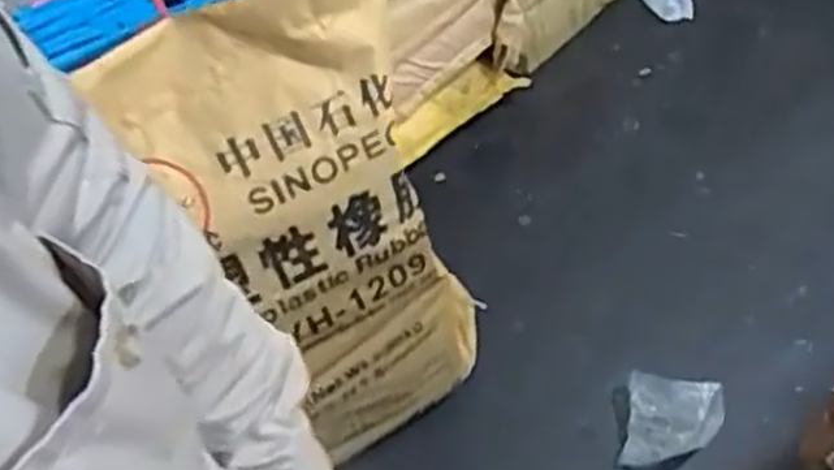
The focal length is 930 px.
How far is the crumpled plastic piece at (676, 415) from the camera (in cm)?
134.7
